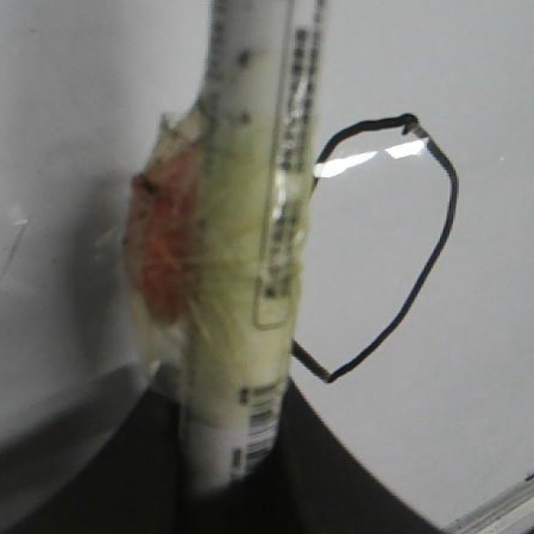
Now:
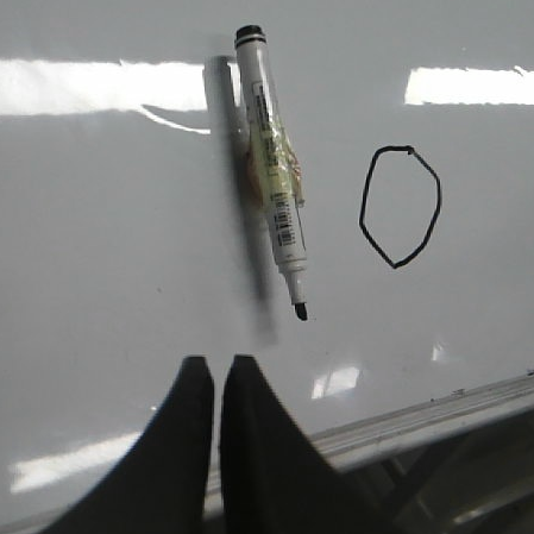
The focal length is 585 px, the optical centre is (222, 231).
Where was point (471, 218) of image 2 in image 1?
[502, 244]
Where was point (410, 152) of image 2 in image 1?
[409, 129]
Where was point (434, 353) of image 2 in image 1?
hidden
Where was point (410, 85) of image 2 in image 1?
out of view
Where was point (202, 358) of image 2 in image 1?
on the gripper
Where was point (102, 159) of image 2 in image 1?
out of view
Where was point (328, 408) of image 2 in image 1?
out of view
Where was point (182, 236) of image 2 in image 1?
out of view
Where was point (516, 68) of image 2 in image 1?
out of view
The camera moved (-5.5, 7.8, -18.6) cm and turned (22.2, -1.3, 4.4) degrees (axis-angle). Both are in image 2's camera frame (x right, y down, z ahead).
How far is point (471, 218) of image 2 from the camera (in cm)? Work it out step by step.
In image 1: (502, 244)
Lens distortion: small
Without the rotation = (502, 244) rotated by (-22.2, 1.3, -4.4) degrees = (552, 461)
Shift in y = 461 - 218 = 243 px
Pixels from centre = 461 - 231 = 230 px
Depth = (focal length * move down - pixels from centre * move ahead) / shift = (585 * 7.8 - 230 * (-18.6)) / 243 = (4563 - (-4278)) / 243 = 8841 / 243 = 36.4 cm
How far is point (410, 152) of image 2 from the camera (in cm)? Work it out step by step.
In image 1: (409, 129)
Lens distortion: small
Without the rotation = (409, 129) rotated by (-22.2, 1.3, -4.4) degrees = (425, 344)
Shift in y = 344 - 152 = 192 px
Pixels from centre = 344 - 231 = 113 px
Depth = (focal length * move down - pixels from centre * move ahead) / shift = (585 * 7.8 - 113 * (-18.6)) / 192 = (4563 - (-2101.8)) / 192 = 6664.8 / 192 = 34.7 cm
